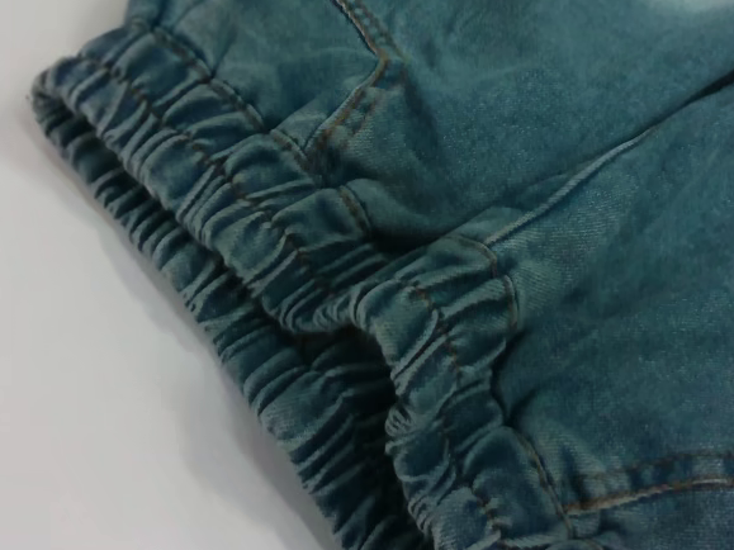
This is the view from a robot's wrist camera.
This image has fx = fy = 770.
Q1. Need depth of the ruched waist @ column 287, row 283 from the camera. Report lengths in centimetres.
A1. 21.1 centimetres

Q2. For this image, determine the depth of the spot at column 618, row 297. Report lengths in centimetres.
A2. 23.5 centimetres

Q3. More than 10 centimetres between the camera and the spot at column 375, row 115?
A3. Yes

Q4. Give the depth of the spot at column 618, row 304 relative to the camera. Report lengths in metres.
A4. 0.234 metres

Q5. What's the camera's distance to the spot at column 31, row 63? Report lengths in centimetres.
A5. 24.4 centimetres

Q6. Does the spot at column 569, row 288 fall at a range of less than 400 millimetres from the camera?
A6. Yes

